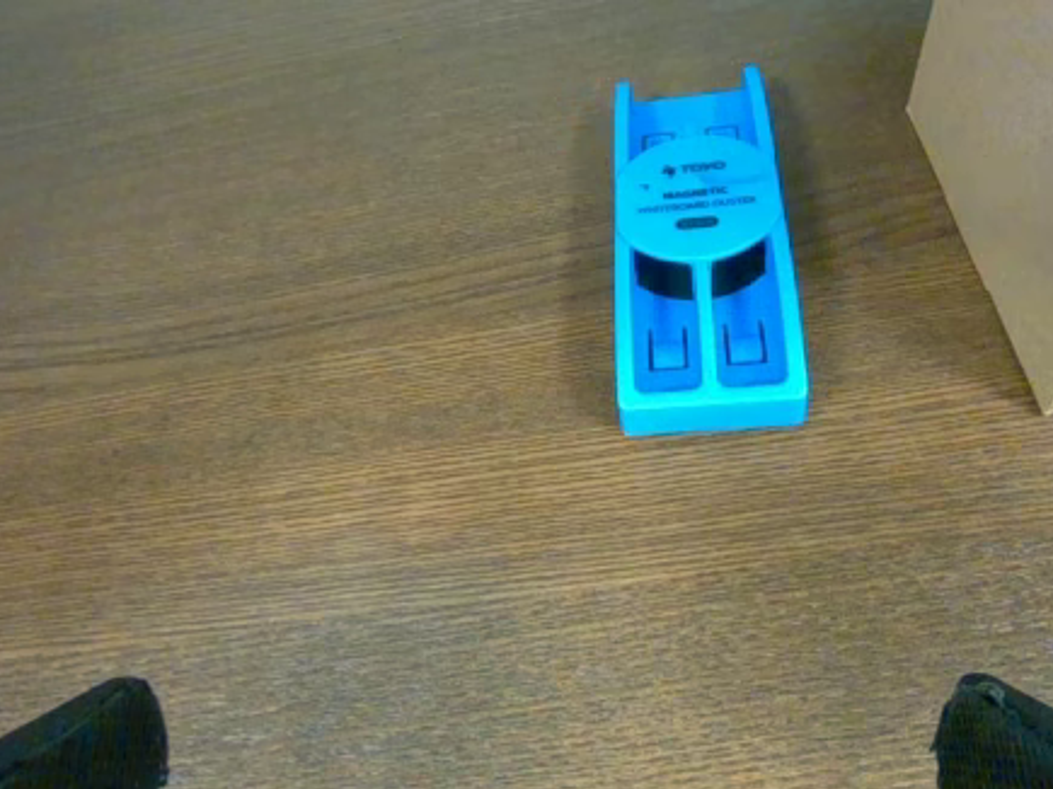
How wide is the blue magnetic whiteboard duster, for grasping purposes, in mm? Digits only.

51

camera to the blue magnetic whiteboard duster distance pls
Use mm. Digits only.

223

